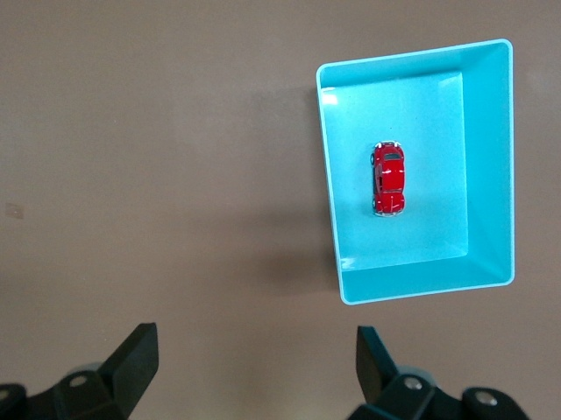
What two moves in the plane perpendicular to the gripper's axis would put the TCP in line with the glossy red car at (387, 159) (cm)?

right by 16.6 cm; up by 9.6 cm

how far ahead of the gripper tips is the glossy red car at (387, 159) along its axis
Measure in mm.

341 mm

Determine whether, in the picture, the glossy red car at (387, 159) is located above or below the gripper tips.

above

